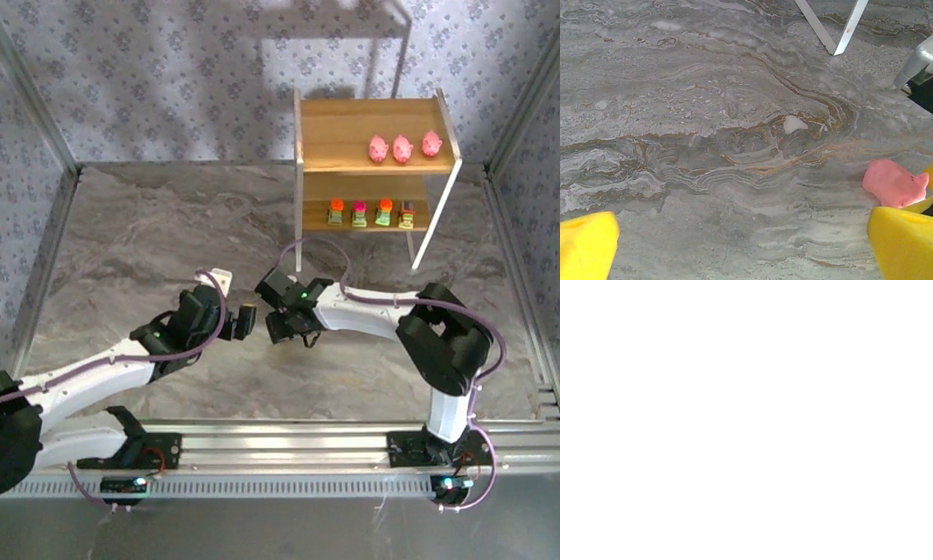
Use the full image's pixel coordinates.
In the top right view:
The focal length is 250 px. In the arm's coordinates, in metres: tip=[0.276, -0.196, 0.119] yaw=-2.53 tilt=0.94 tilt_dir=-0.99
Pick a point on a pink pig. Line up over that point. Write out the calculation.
Pink pig: pixel (894, 182)
Spot straight below the gripper: (735, 243)
Offset right in the image: about 0.115 m
Offset up in the image: about 0.039 m
Image right, in the arm's axes = (cos(yaw), sin(yaw)) = (cos(-2.53), sin(-2.53)) = (-0.819, -0.574)
Image up, in the arm's axes = (-sin(yaw), cos(yaw)) = (0.574, -0.819)
Move = offset right * image right + offset up * image up = 0.115 * (-0.819, -0.574) + 0.039 * (0.574, -0.819) = (-0.072, -0.098) m
Goal = tip + move = (0.276, -0.196) + (-0.072, -0.098) = (0.204, -0.294) m
Length of the move = sqrt((-0.072)^2 + (-0.098)^2) = 0.122 m
Already lined up (within 0.02 m)? 0.122 >= 0.02, so no
